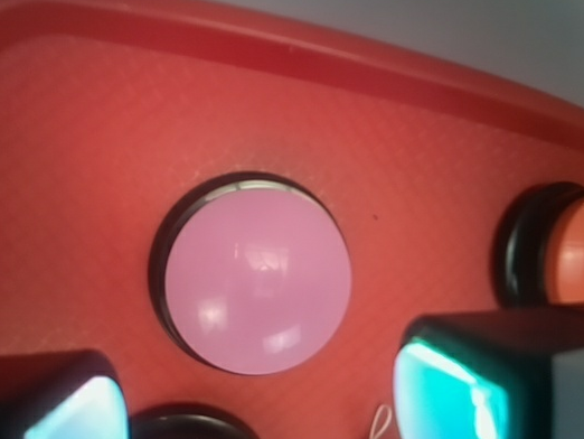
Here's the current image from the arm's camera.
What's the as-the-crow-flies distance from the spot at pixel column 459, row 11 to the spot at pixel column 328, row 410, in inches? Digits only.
8.1
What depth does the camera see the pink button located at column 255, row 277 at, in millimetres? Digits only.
134
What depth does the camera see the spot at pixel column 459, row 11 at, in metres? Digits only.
0.182
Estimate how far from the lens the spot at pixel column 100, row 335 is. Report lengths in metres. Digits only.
0.150
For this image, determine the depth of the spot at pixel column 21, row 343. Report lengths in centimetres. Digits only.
14.2
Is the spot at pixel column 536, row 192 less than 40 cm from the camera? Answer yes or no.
Yes
